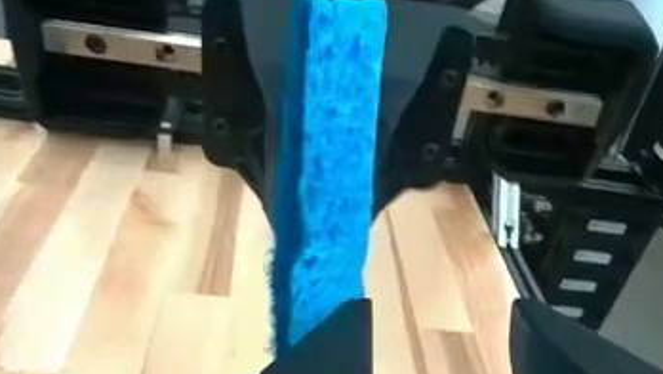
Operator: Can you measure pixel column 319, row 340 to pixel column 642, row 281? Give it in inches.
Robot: 95.2 in.
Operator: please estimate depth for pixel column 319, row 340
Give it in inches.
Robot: 3.4 in.
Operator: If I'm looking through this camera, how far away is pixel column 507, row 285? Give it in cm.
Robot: 50.1 cm.
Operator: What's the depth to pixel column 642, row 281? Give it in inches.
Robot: 85.9 in.
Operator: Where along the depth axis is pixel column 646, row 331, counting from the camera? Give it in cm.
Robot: 192.0 cm.
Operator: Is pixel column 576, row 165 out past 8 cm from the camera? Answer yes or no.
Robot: Yes.
